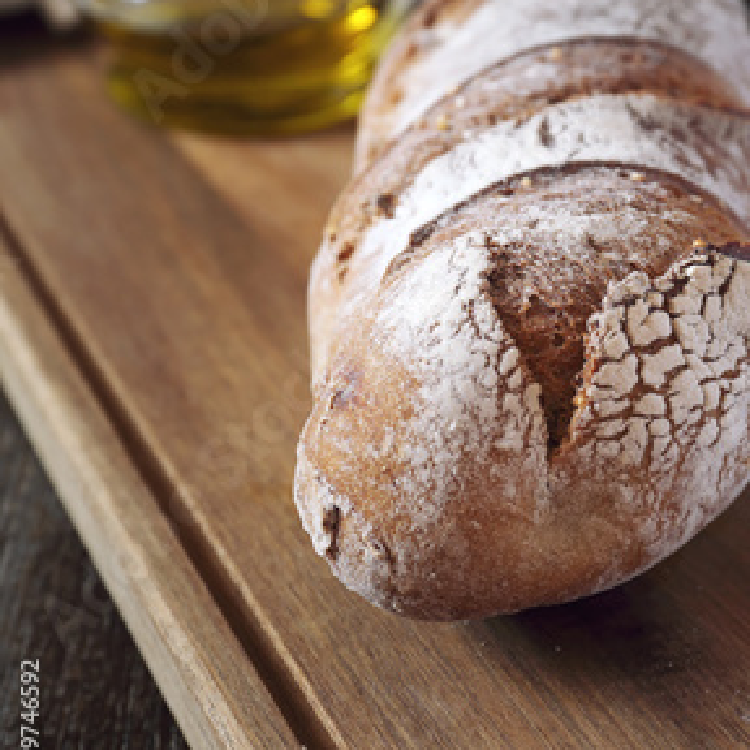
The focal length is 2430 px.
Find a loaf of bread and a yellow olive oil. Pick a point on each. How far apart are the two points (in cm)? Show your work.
Loaf of bread: at (553, 285), depth ≈ 60.6 cm
Yellow olive oil: at (248, 53), depth ≈ 85.7 cm
Offset in the image plane ≈ 12.7 cm
Depth offset = 85.7 − 60.6 = 25.1 cm
Total distance = √(offset in the image plane² + depth offset²) = √(12.7² + 25.1²) = 28.1 cm
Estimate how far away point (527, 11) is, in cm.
72.9
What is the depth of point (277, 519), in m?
0.666
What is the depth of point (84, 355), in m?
0.745
